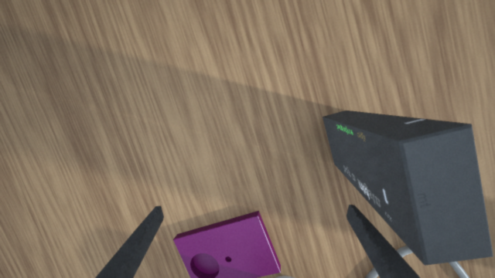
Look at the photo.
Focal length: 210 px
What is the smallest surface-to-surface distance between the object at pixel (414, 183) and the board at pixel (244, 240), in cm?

8.3

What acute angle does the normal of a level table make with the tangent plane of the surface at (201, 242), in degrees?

90

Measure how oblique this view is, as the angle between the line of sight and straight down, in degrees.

13

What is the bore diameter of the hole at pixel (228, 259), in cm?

0.7

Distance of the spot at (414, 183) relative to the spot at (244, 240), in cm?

16.7

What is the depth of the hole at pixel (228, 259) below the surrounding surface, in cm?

0.4

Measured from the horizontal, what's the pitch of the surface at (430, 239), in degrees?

0

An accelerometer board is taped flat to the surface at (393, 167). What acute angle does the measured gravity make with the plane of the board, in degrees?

0

